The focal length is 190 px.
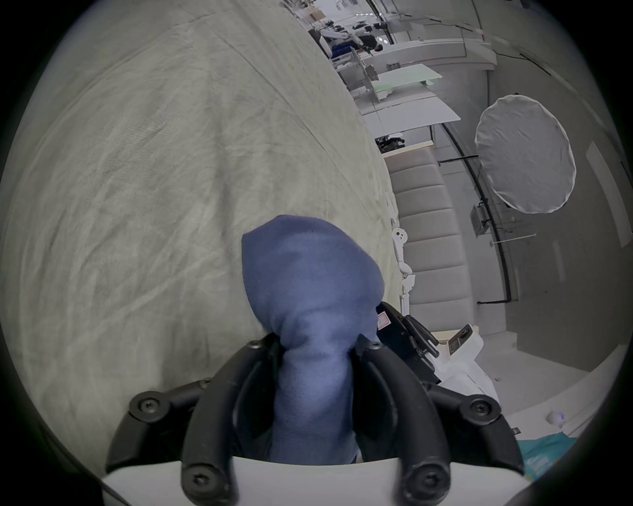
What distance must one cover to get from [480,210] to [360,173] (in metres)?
7.308

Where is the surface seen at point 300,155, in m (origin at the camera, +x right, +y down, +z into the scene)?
(-0.015, -0.094, 0.163)

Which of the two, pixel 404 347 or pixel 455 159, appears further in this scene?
pixel 455 159

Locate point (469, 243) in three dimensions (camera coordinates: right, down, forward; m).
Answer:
(5.263, -0.373, 5.094)

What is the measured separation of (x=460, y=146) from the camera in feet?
17.814

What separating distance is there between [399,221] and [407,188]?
22.3cm

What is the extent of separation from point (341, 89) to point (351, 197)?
0.549 meters

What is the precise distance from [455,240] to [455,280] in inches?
8.06

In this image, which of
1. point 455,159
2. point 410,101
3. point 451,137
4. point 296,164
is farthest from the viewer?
point 451,137

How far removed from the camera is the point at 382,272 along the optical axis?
41.4 centimetres

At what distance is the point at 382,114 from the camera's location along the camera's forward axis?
2.530 meters

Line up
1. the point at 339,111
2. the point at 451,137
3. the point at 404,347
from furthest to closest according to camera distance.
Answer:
the point at 451,137, the point at 339,111, the point at 404,347

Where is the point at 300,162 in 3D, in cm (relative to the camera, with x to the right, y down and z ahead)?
(-1.5, -8.5, 16.2)

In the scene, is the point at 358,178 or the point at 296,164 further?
the point at 358,178

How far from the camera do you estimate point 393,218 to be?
0.716 meters

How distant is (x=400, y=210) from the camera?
99.2 centimetres

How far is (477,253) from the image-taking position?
4802 millimetres

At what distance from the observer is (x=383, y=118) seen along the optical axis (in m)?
2.467

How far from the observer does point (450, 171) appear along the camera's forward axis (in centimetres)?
612.0

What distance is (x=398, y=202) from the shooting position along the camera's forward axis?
1010mm

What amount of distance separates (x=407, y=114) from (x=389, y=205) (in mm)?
2766

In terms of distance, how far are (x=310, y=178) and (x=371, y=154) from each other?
607mm

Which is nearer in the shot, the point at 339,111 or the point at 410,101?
the point at 339,111
